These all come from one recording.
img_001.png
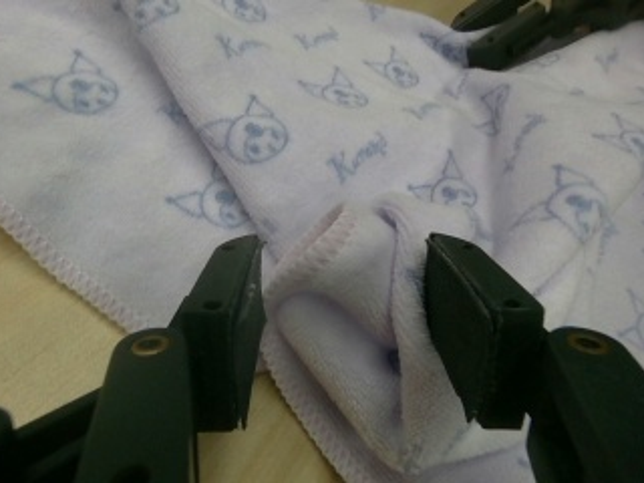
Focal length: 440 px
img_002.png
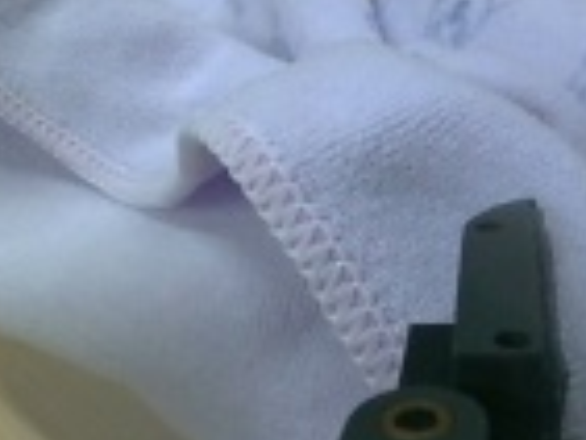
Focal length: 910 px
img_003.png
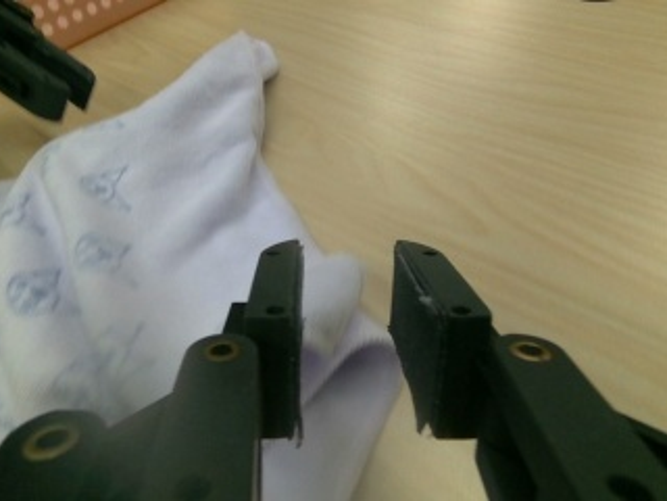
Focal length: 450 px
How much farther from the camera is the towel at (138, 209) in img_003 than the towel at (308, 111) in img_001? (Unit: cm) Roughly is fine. 7
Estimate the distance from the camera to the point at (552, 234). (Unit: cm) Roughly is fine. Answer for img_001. 13
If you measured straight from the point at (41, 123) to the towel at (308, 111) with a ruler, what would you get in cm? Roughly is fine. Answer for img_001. 8
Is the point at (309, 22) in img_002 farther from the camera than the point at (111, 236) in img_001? Yes.
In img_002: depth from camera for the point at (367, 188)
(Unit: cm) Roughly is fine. 13
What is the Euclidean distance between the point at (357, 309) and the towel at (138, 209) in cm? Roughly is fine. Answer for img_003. 12
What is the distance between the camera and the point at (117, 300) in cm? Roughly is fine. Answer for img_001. 11
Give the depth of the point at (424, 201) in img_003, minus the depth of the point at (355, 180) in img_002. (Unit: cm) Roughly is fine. 11
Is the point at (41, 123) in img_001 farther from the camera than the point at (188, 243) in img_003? No.
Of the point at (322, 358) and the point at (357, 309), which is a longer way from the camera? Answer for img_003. point at (357, 309)
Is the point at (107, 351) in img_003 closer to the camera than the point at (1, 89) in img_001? No.
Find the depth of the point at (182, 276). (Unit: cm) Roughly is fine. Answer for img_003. 20
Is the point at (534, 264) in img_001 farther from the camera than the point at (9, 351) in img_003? No.
